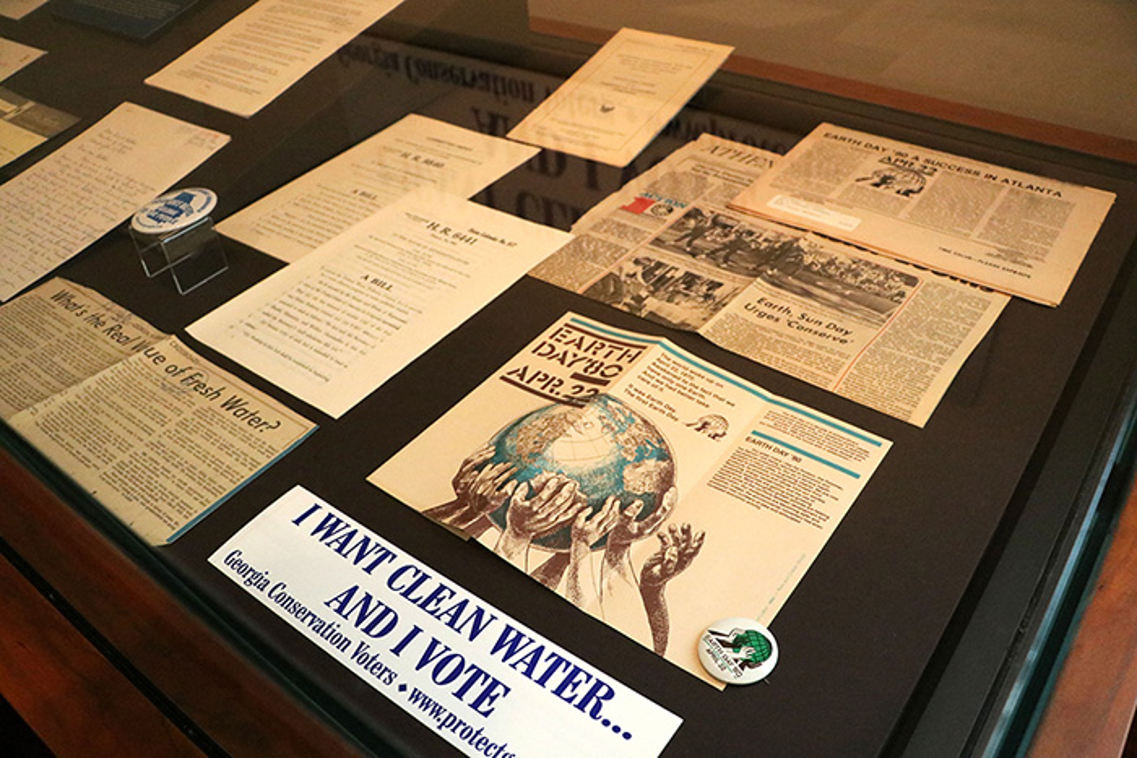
- Depth reading at the cream colored paper near (936, 211) (meters)?
- Approximately 1.005 m.
- Is the blue and white button pin near (174, 211) less than 0.71 m away from where the picture was taken? Return a boolean.
- False
- Looking at this photo, what's the depth of the clear plastic stand near (182, 254) (meters)?
- Approximately 1.012 m.
- Calculate the distance from the blue and white button pin near (174, 211) to the legislative bill document near (374, 297). Give it in meters.
- Approximately 0.192 m.
- Estimate depth: the legislative bill document near (374, 297). Give it in meters.
- Approximately 0.983 m.
- Tell me how far into the scene the pamphlet near (637, 484) sits, measured from the camera. Give it in meters.
- Approximately 0.813 m.
- Could you estimate how far the spot at pixel (315, 422) is from the camera (meters)?
- Approximately 0.888 m.
- Now determine: the spot at pixel (928, 486) or the spot at pixel (785, 312), which is farther from the camera?
- The spot at pixel (785, 312).
